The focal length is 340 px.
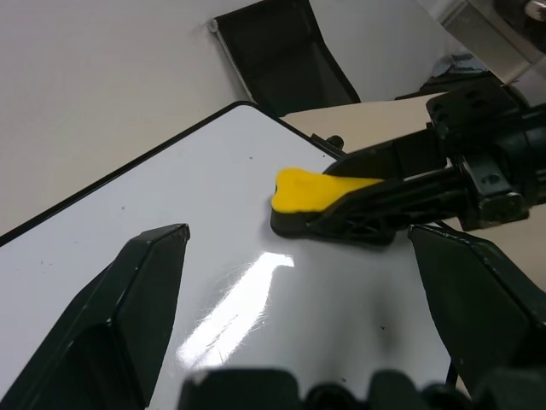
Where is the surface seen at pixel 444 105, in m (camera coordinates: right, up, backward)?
(0.076, 0.044, -0.149)

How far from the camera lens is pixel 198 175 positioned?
0.692 feet

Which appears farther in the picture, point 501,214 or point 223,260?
point 223,260

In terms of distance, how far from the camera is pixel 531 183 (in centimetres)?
13.5

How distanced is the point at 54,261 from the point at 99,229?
0.024m

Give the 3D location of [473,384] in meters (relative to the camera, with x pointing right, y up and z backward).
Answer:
(0.043, -0.039, -0.072)

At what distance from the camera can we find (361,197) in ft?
0.521

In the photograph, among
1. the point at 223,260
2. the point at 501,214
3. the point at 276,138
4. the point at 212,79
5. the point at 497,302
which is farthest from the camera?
the point at 212,79

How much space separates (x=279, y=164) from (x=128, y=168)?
9.8 centimetres

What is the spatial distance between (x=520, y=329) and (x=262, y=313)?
0.112 m

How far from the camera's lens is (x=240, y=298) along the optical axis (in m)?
0.160

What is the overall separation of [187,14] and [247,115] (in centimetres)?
68.9

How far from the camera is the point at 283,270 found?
17.9 cm

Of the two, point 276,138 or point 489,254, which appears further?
point 276,138

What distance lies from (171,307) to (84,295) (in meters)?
0.026

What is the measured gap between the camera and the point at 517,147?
132 millimetres

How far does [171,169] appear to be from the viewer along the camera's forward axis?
207mm

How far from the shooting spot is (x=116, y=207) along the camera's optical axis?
0.176m

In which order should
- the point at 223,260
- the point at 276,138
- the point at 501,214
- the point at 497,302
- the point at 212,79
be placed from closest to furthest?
the point at 497,302, the point at 501,214, the point at 223,260, the point at 276,138, the point at 212,79

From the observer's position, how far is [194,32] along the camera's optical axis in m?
0.817

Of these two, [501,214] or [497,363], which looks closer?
[497,363]

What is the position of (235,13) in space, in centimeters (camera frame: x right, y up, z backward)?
(-9.9, 49.2, -86.4)

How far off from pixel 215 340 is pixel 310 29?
3.214 feet
